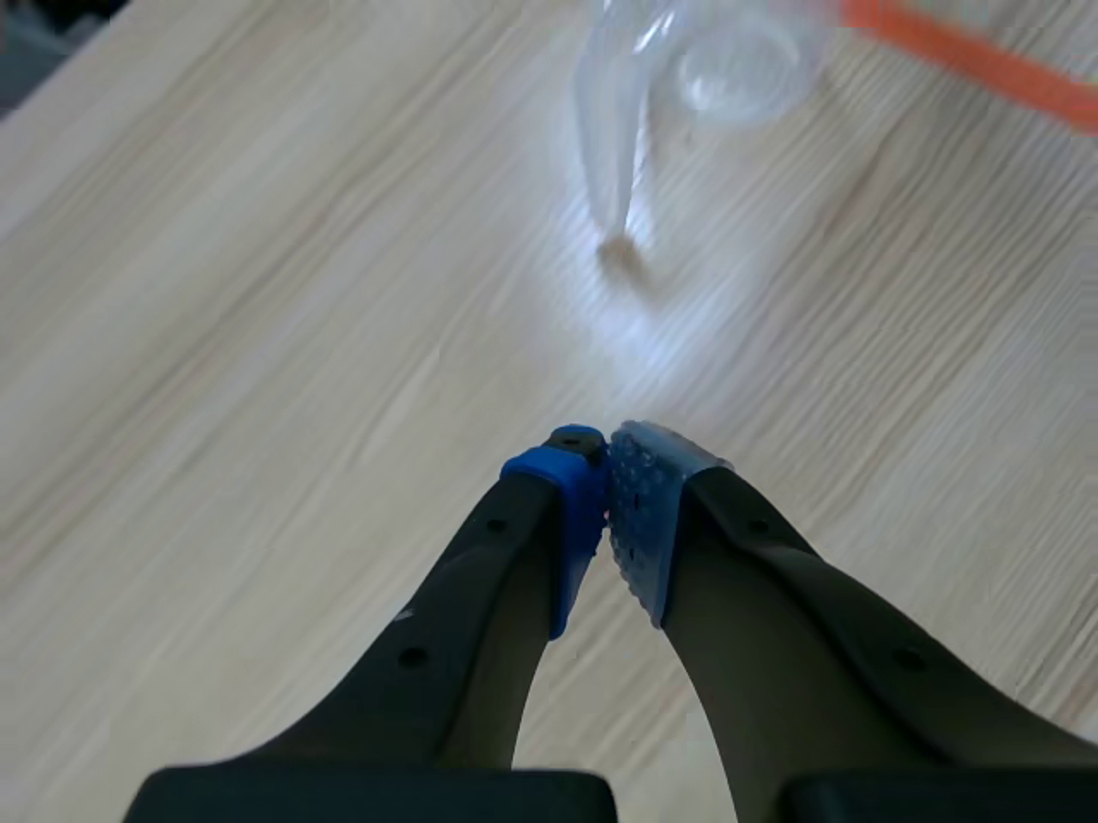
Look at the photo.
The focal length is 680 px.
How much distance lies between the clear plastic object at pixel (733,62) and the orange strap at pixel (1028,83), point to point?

11.7 cm

